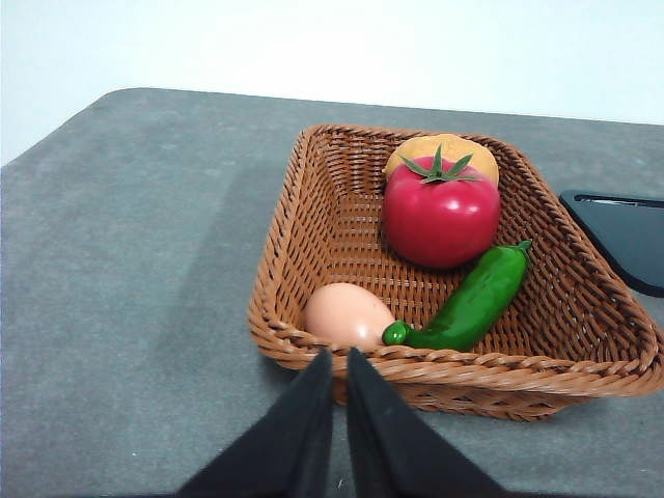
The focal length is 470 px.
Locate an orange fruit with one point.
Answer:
(415, 150)

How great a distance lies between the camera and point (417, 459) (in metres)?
0.074

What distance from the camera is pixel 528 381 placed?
196 millimetres

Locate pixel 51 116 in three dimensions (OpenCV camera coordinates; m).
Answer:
(-0.428, -0.198, 0.703)

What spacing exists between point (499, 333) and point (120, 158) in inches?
15.90

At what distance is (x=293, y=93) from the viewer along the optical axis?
708 millimetres

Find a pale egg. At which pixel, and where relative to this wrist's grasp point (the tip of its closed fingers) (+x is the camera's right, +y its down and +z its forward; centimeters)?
(349,315), offset (0.4, 0.4, 11.8)

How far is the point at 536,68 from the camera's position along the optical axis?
699 mm

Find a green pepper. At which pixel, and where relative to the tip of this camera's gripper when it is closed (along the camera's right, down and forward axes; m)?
(473, 301), offset (0.077, 0.001, 0.153)

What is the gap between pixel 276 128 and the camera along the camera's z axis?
0.599 metres

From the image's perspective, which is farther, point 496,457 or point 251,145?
point 251,145

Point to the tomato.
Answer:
(442, 215)

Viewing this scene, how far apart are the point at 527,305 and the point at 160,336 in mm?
231

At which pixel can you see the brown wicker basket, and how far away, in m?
[310, 206], 0.339 m

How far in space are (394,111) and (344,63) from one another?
99mm

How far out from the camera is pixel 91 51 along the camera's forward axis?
0.661 m

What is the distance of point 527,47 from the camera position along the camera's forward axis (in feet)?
2.233

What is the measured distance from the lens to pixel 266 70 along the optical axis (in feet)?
2.253

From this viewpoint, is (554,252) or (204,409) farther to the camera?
(554,252)

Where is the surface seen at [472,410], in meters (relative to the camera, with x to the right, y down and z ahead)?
(0.069, 0.084, 0.247)

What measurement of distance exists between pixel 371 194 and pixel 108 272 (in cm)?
23.2

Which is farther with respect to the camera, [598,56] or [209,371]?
[598,56]
